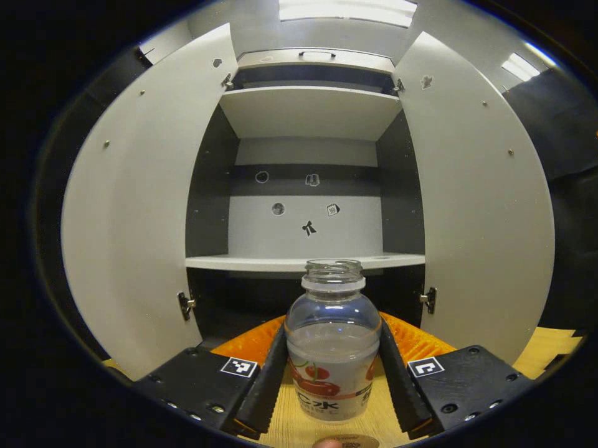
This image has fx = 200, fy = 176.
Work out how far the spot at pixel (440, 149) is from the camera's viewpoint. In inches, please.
10.2 inches.
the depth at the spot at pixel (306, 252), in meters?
0.585 meters.
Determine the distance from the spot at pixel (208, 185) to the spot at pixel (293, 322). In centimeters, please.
42.1 centimeters.
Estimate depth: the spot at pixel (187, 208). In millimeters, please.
334 millimeters.
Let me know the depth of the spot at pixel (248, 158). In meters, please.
0.599 meters.
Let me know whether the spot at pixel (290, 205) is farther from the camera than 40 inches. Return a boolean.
False
